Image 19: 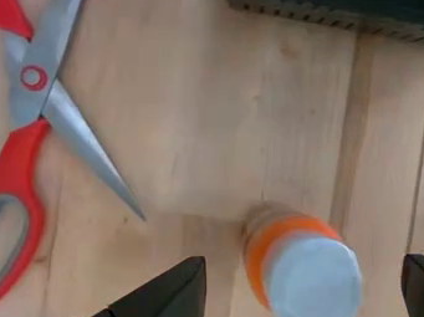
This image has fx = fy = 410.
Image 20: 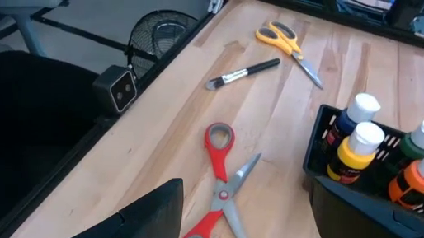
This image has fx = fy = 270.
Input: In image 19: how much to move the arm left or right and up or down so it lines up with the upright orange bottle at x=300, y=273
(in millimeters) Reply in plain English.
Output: Aligning the claw with the upright orange bottle at x=300, y=273 in the gripper frame takes 4 mm left and 3 mm up.
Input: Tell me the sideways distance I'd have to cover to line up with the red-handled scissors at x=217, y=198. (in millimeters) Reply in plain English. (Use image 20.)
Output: Lining my fingers up with the red-handled scissors at x=217, y=198 takes a sideways move of 22 mm left.
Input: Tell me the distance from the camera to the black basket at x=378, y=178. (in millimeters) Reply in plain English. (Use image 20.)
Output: The range from the camera to the black basket at x=378, y=178 is 321 mm.
